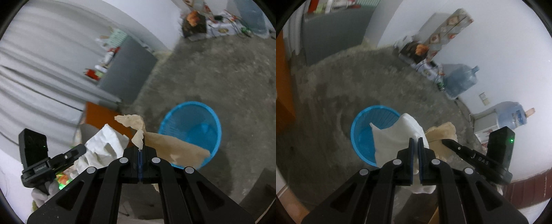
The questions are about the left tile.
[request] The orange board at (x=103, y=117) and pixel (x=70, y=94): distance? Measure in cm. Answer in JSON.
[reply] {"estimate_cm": 50.2}
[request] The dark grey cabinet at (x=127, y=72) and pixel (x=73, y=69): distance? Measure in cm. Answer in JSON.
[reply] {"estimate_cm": 60.9}
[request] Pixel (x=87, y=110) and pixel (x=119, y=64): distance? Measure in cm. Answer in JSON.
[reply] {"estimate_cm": 47.6}
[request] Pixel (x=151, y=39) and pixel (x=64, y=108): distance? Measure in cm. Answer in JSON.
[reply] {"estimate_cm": 114.9}
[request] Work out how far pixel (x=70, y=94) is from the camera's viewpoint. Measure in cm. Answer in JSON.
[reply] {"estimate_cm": 95.5}
